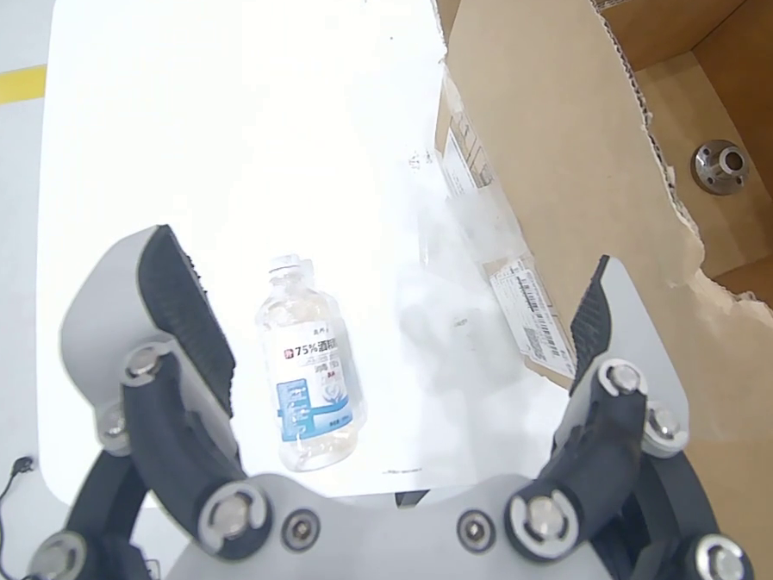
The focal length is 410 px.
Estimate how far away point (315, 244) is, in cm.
41.6
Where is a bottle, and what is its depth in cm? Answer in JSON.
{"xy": [309, 375], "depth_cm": 33.5}
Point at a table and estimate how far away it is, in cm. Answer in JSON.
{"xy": [200, 84], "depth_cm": 44.6}
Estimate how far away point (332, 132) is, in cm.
43.3
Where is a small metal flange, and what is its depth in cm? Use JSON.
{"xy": [720, 170], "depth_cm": 39.9}
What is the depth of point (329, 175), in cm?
42.6
